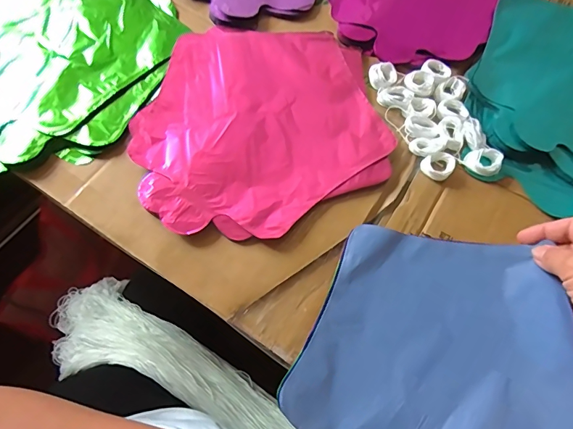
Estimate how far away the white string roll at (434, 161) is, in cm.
38.0
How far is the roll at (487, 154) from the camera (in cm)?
38.4
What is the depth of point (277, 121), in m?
0.392
